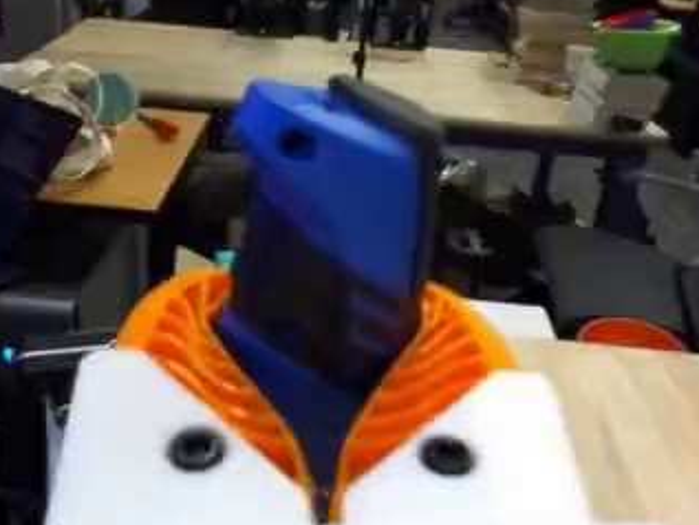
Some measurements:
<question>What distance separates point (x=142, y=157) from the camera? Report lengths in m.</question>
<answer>1.484 meters</answer>
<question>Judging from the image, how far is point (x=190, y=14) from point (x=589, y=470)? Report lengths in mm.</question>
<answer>3162 millimeters</answer>
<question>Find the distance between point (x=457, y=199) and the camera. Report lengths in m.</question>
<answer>2.211 meters</answer>
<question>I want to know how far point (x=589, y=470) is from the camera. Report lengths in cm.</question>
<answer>76.6 centimeters</answer>
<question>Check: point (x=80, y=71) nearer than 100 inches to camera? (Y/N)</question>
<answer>Y</answer>
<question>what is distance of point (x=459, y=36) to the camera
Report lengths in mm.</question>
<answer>4314 millimeters</answer>
